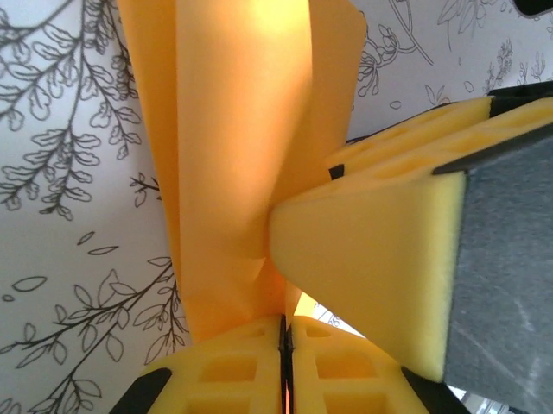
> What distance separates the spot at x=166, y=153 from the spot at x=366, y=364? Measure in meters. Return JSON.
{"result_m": 0.061}
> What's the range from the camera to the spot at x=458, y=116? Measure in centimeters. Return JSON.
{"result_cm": 8.2}
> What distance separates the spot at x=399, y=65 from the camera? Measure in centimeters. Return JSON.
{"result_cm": 12.3}
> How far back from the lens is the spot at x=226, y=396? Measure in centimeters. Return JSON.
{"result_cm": 5.6}
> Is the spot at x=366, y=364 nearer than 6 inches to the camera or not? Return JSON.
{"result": true}
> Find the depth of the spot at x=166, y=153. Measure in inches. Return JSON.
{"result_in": 2.9}
